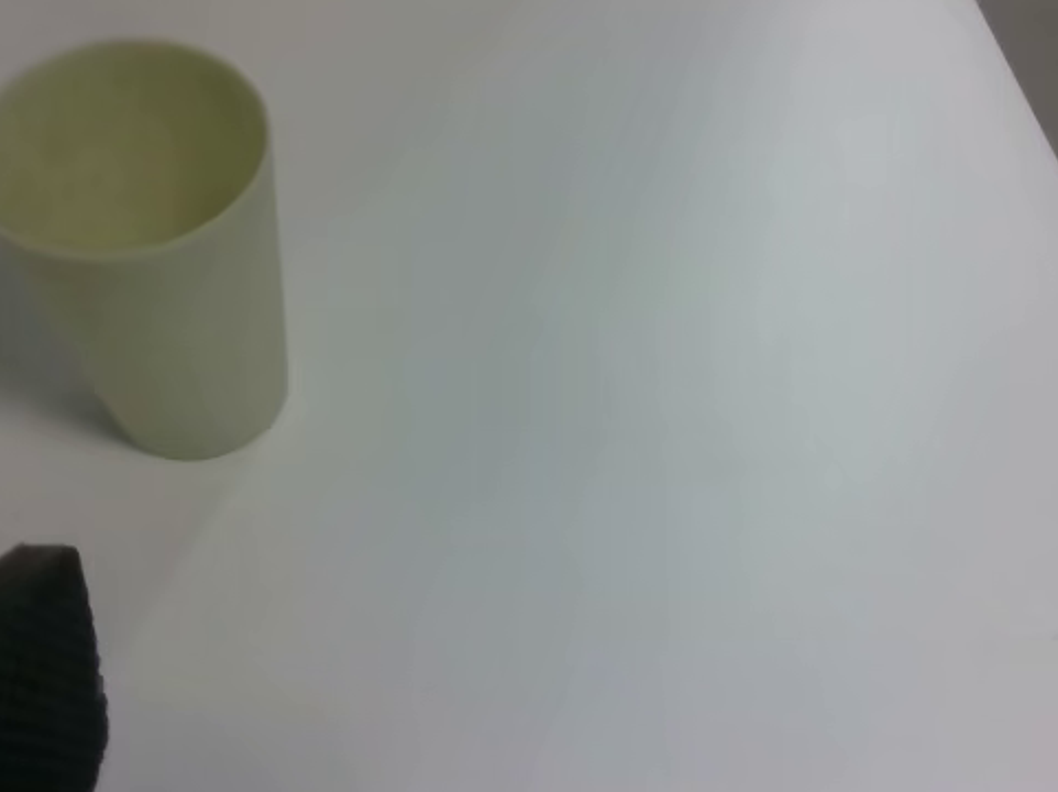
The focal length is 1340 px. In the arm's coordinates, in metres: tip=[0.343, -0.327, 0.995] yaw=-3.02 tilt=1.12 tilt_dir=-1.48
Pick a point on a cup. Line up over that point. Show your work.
Cup: pixel (119, 168)
Spot straight below the gripper: below the picture
Error right in the picture ~ -0.111 m
Error up in the picture ~ 0.211 m
Picture right, in the arm's axes = (cos(yaw), sin(yaw)) = (cos(-3.02), sin(-3.02)) = (-0.993, -0.121)
Picture up, in the arm's axes = (-sin(yaw), cos(yaw)) = (0.121, -0.993)
Move = error right * picture right + error up * picture up = -0.111 * (-0.993, -0.121) + 0.211 * (0.121, -0.993) = (0.136, -0.196) m
New position = tip + move = (0.343, -0.327) + (0.136, -0.196) = (0.479, -0.523) m
Length of the move = sqrt(0.136**2 + (-0.196)**2) = 0.239 m
Lined up to begin with (within 0.02 m)? 0.239 >= 0.02, so no
